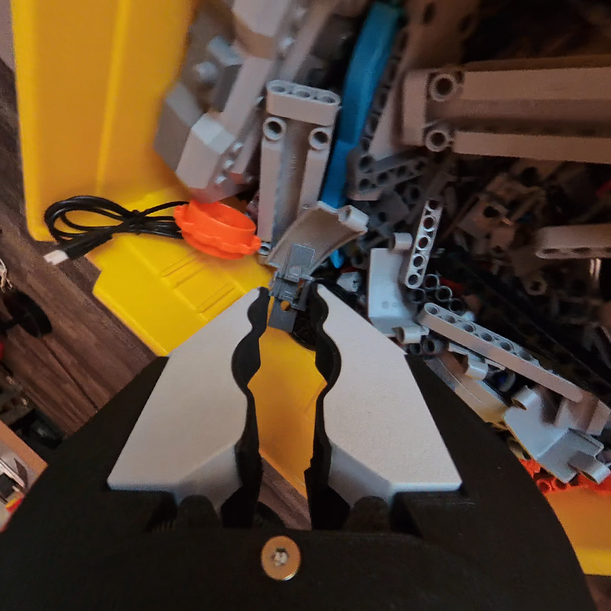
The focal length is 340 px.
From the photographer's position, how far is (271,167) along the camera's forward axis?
0.132m

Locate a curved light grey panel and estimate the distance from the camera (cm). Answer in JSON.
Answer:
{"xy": [318, 235], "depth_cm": 15.1}

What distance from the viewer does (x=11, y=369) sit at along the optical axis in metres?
3.446

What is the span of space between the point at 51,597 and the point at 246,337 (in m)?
0.068

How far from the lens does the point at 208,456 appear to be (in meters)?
0.066

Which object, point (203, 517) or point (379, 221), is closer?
point (203, 517)

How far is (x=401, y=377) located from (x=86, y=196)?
13.7 cm

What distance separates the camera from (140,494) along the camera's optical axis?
0.196ft

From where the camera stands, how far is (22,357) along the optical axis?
3.093 metres

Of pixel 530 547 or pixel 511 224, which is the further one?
pixel 511 224

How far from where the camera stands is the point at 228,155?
0.424ft

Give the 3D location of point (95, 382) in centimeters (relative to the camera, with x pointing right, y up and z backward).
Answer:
(-162.1, -60.1, -253.4)

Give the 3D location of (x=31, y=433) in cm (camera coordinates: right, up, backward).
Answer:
(-86.8, -41.0, -102.4)

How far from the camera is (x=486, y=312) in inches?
5.79

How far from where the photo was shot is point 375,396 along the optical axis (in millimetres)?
82

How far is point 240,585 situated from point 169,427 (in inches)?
1.43

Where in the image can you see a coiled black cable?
(96, 222)

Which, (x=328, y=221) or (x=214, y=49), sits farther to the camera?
(x=328, y=221)

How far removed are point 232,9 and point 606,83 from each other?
3.89 inches
